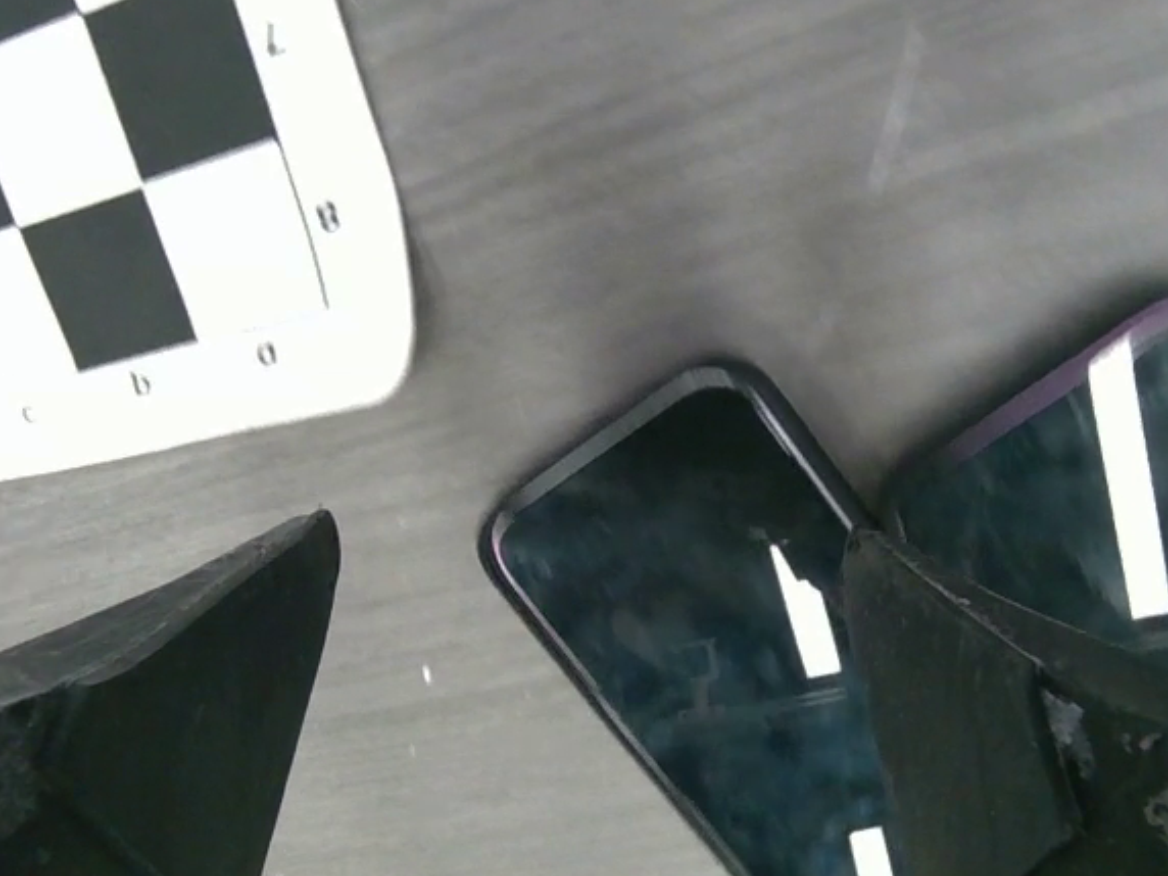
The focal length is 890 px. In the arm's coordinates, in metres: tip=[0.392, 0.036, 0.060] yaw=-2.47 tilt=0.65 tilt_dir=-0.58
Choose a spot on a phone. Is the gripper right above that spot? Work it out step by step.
Phone: pixel (664, 544)
Spot straight below the gripper: (629, 477)
Offset right in the picture ≈ 0.008 m
Offset up in the picture ≈ -0.014 m
Picture right, in the arm's axes = (cos(yaw), sin(yaw)) = (cos(-2.47), sin(-2.47)) = (-0.783, -0.622)
Picture up, in the arm's axes = (-sin(yaw), cos(yaw)) = (0.622, -0.783)
Move = offset right × picture right + offset up × picture up = 0.008 × (-0.783, -0.622) + (-0.014) × (0.622, -0.783) = (-0.015, 0.006) m
Goal = tip + move = (0.392, 0.036) + (-0.015, 0.006) = (0.377, 0.042) m
Length of the move = √((-0.015)² + 0.006²) = 0.016 m
Lined up (within 0.02 m)? 0.016 < 0.02, so yes
